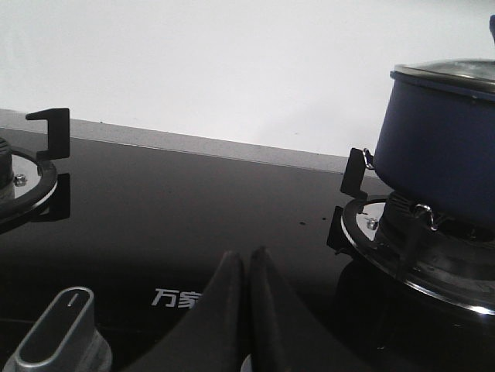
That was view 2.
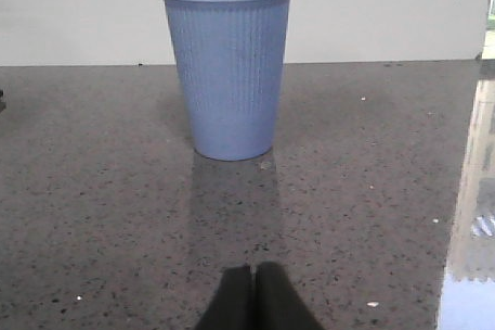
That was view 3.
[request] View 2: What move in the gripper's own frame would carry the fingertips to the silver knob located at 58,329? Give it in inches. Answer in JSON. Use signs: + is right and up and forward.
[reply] {"right_in": -3.0, "up_in": -1.7, "forward_in": 1.0}
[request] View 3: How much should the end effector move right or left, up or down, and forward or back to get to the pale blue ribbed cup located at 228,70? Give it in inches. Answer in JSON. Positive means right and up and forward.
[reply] {"right_in": -0.6, "up_in": 0.4, "forward_in": 8.3}
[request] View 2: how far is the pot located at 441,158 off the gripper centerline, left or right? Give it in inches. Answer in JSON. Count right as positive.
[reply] {"right_in": 5.3}
